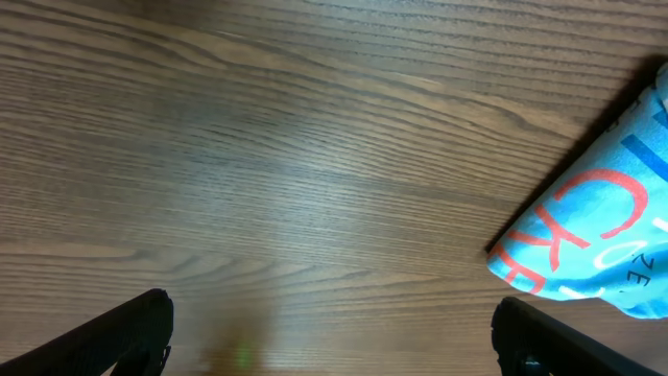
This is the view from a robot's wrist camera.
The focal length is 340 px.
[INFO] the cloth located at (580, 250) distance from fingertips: 0.253 meters
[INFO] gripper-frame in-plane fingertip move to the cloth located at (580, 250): right 0.191 meters / down 0.085 meters
